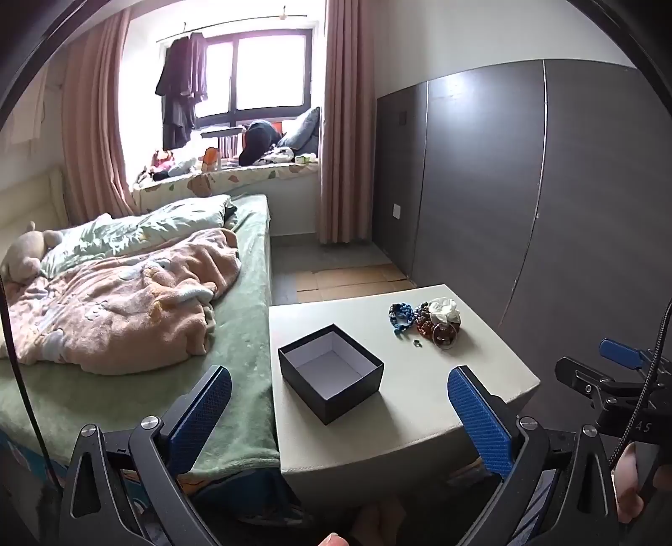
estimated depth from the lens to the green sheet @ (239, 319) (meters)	0.502
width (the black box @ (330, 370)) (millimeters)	116
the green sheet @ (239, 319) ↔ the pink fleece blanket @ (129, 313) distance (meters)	0.234
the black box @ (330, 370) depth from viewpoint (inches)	15.7
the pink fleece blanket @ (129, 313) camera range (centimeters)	37.4
